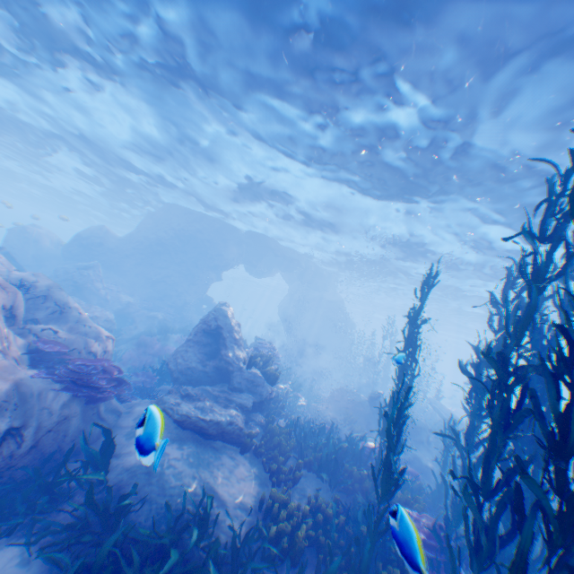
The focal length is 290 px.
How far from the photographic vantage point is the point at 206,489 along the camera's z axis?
21.3ft

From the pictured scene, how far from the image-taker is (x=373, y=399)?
48.9 feet

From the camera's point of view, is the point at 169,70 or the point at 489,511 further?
the point at 169,70

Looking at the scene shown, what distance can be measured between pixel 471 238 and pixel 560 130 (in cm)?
889

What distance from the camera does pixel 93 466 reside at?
596cm

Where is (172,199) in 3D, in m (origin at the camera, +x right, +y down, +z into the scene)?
(-10.56, -8.08, 26.52)

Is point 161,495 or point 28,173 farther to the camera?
point 28,173

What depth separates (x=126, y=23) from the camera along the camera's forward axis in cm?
978

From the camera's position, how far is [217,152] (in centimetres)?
1622

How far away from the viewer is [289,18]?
807 cm

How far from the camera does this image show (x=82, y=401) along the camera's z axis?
713 centimetres

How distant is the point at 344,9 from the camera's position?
7.46 metres

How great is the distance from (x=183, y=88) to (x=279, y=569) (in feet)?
51.6

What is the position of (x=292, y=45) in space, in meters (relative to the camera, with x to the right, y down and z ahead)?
(0.18, -7.42, 8.80)

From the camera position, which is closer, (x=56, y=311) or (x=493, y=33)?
(x=493, y=33)

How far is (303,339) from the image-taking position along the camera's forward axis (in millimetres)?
33906

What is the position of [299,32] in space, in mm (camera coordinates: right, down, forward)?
(354, -7427, 8383)

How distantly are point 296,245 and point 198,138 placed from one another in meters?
15.4

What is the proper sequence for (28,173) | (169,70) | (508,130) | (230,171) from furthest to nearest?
(28,173) → (230,171) → (169,70) → (508,130)

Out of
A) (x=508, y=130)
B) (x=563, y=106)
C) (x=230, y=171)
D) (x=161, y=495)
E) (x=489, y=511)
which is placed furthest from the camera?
(x=230, y=171)

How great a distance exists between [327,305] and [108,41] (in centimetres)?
2856

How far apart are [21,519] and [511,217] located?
19581 millimetres

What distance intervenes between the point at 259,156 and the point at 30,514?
15.4 m
